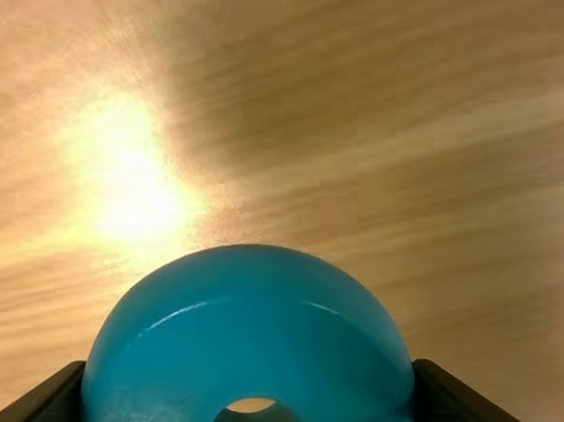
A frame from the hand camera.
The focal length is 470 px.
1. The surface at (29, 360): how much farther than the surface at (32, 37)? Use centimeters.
4.8
